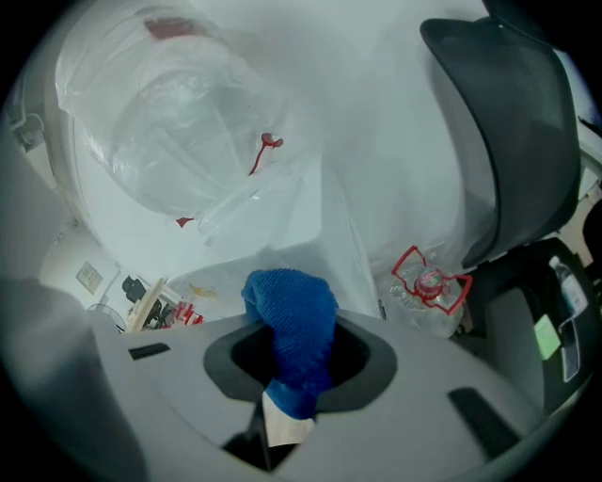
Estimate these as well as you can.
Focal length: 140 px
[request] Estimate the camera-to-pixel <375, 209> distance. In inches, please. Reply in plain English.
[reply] From the viewpoint of this photo, pixel <375, 209> is 13.3 inches away.
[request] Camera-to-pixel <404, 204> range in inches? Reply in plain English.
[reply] From the lens, pixel <404, 204> is about 12.4 inches away.
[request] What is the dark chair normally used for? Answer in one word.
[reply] Sitting
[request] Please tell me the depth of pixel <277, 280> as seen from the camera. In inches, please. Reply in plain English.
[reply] Along the camera's viewing axis, pixel <277, 280> is 3.2 inches out.
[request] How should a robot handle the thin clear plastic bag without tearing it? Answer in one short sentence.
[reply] Pinch it gently and lift it slowly without pulling hard.
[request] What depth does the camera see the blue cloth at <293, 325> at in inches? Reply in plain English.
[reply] The depth of the blue cloth at <293, 325> is 2.7 inches.
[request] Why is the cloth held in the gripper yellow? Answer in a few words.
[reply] It isn't yellow; it's blue.
